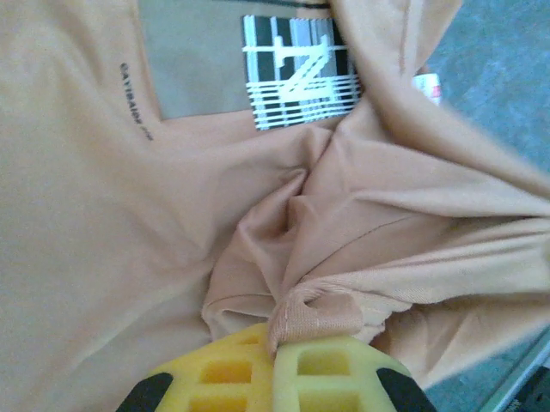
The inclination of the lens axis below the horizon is 54°.
